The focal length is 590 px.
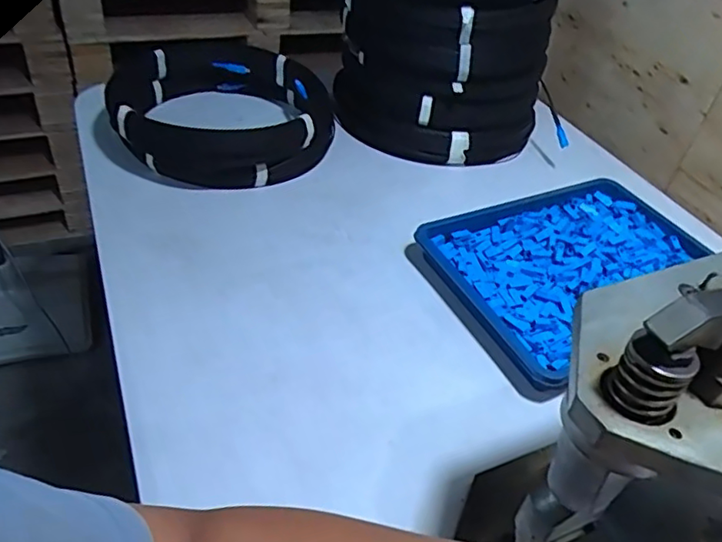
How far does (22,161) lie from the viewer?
1429 mm

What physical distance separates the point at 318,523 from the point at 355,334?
0.277 m

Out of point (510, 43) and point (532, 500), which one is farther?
point (510, 43)

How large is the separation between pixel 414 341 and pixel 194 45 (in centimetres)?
83.7

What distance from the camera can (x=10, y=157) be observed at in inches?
55.03

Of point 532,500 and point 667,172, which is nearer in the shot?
point 532,500

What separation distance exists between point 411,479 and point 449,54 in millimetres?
504

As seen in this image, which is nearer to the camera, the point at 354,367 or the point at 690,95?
the point at 354,367

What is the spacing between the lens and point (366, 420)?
0.514 m

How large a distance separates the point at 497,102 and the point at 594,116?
1.150 ft

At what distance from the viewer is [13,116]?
1.344 m

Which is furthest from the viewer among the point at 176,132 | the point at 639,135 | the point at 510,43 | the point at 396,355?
the point at 639,135

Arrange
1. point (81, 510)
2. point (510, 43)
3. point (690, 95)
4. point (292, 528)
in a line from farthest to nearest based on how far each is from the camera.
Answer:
point (690, 95)
point (510, 43)
point (292, 528)
point (81, 510)

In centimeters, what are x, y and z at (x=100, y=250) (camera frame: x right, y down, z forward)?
(-27.7, -2.2, 62.8)

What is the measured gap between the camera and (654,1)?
92.1 centimetres

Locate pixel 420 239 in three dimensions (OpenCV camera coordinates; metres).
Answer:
(0.069, -0.037, 0.677)

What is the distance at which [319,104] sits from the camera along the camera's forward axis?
0.852 m

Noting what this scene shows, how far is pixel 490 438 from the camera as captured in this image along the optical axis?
1.668 ft

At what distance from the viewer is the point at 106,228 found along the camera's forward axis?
2.177ft

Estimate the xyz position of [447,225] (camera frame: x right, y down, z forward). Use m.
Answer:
(0.101, -0.053, 0.689)

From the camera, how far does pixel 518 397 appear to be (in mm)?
545

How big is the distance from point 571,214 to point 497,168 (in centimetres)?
16.3

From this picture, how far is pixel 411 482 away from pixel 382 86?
1.735 ft
